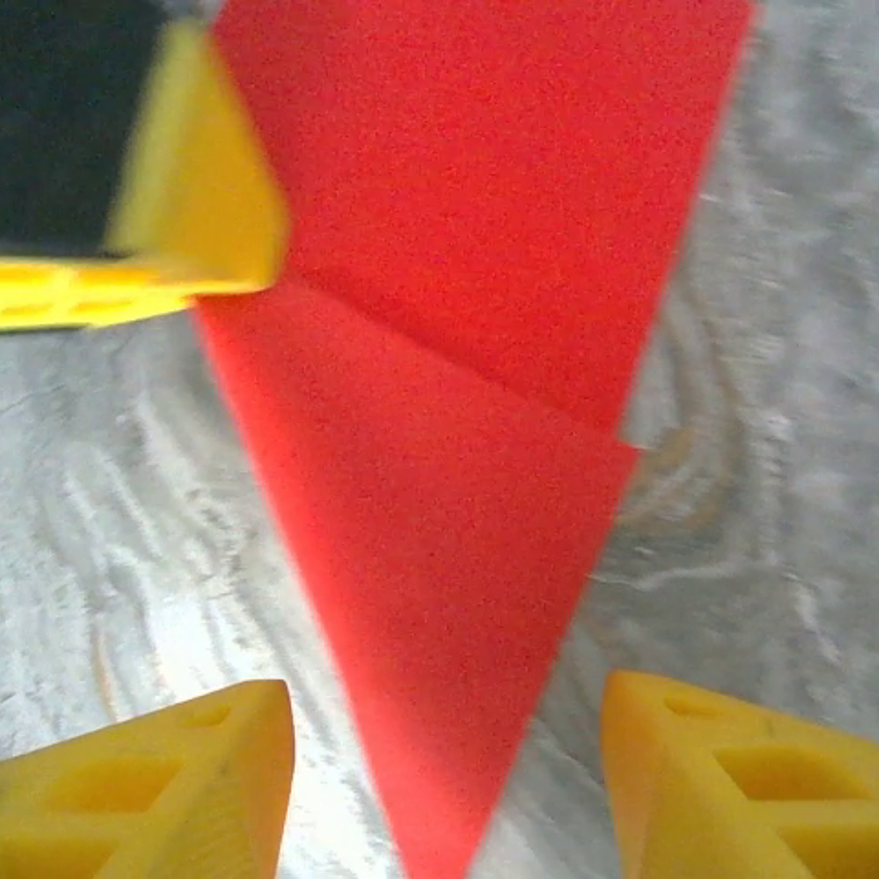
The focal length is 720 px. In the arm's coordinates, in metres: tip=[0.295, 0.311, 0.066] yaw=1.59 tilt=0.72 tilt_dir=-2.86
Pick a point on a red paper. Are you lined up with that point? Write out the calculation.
Red paper: at (438, 513)
Where the gripper would land if lowered vertically: (499, 681)
Gap right in the image ≈ -0.010 m
Gap up in the image ≈ 0.032 m
Image right, in the arm's axes = (cos(yaw), sin(yaw)) = (cos(1.59), sin(1.59)) = (-0.019, 1.000)
Image up, in the arm's axes = (-sin(yaw), cos(yaw)) = (-1.000, -0.019)
Move = gap right × image right + gap up × image up = -0.010 × (-0.019, 1.000) + 0.032 × (-1.000, -0.019) = (-0.032, -0.011) m
New position = tip + move = (0.295, 0.311) + (-0.032, -0.011) = (0.263, 0.300) m
Distance to move = √((-0.032)² + (-0.011)²) = 0.034 m
Lined up (within 0.02 m)? 0.034 ≥ 0.02, so no
